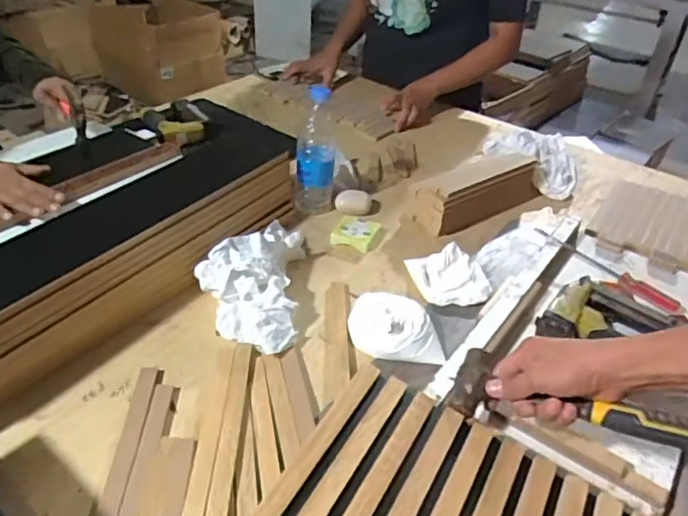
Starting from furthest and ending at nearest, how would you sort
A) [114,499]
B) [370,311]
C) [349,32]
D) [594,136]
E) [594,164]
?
[594,136] > [349,32] > [594,164] > [370,311] > [114,499]

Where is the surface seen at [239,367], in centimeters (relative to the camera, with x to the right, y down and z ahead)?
(-12.6, 13.2, 67.3)

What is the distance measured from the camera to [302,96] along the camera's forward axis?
4.533ft

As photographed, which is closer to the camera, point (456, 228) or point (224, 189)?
point (224, 189)

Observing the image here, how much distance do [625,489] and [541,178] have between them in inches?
24.47

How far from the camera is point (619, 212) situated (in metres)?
1.011

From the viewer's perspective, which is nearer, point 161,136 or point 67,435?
point 67,435

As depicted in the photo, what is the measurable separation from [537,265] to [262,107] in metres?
0.817

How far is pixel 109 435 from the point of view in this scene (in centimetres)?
60.6

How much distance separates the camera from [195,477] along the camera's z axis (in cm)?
55.9

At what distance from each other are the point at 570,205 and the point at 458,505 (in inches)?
27.64

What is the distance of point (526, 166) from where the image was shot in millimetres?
988

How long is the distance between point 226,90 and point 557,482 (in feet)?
3.861

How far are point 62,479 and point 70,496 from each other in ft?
0.076

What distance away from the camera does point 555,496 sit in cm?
52.0

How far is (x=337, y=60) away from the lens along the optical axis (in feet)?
4.859

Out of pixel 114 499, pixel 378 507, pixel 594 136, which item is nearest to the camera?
pixel 378 507

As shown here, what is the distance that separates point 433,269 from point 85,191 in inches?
22.49

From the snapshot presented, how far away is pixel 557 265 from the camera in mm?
833

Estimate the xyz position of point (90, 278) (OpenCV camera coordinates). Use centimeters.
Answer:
(-30.0, 2.5, 66.3)

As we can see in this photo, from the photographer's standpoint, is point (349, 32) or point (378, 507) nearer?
point (378, 507)

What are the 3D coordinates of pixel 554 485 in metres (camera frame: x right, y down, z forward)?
(0.199, 0.215, 0.529)

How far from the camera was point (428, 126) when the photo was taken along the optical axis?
4.163 ft
